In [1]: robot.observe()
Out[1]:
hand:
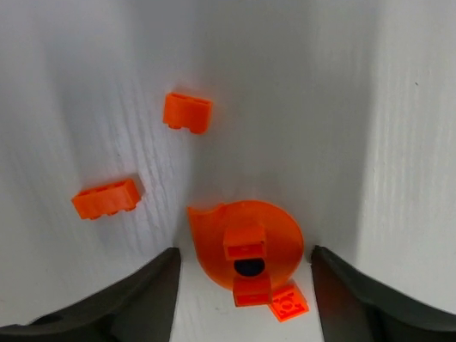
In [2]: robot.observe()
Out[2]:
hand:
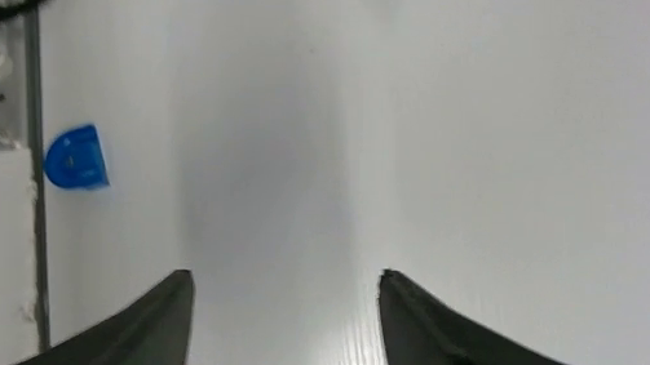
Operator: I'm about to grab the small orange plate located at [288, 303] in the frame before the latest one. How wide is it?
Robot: 1.7 cm
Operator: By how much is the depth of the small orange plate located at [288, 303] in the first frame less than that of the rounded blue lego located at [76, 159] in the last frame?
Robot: 20.6 cm
